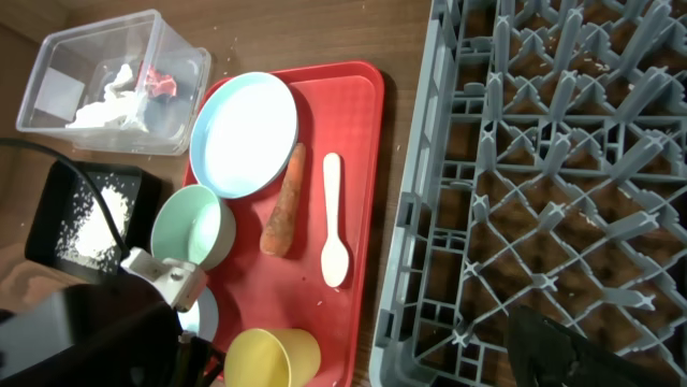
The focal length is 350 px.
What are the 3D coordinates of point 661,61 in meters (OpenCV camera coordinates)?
(0.288, -0.117, 0.309)

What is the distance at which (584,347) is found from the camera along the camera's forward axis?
0.223 ft

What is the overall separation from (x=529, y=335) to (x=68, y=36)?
791mm

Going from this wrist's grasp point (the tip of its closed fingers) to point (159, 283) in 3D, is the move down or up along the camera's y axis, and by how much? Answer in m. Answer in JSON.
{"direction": "down", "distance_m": 0.046}

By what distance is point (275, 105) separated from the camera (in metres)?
0.482

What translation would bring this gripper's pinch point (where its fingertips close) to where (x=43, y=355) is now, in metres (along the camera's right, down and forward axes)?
(-0.147, 0.046, 0.077)

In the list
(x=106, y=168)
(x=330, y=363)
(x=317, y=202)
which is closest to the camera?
(x=330, y=363)

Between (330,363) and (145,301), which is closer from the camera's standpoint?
(145,301)

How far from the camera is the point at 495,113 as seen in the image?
13.27 inches

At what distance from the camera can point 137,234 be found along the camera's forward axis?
20.45 inches

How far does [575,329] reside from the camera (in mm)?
288

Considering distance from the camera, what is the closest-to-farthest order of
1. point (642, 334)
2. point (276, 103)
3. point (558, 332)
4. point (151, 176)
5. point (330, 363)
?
point (558, 332) < point (642, 334) < point (330, 363) < point (276, 103) < point (151, 176)

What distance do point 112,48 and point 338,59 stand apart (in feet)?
1.440

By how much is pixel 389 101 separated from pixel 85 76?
2.052ft

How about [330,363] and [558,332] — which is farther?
[330,363]

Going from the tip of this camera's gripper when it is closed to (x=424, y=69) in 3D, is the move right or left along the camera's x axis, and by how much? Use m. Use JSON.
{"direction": "right", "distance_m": 0.073}

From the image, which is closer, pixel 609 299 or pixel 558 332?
pixel 558 332

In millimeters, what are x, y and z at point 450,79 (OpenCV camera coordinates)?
(112, -116, 354)

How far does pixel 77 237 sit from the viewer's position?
615 mm

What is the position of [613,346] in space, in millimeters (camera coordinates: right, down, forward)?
(223, 125, 281)

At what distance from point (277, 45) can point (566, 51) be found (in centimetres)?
37.6

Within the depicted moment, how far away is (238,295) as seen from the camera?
44.6 cm

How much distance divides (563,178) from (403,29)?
0.258m

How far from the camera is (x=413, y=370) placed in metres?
0.310

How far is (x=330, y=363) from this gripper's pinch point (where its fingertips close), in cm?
31.9

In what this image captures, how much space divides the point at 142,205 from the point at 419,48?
17.72 inches

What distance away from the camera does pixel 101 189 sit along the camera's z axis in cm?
61.4
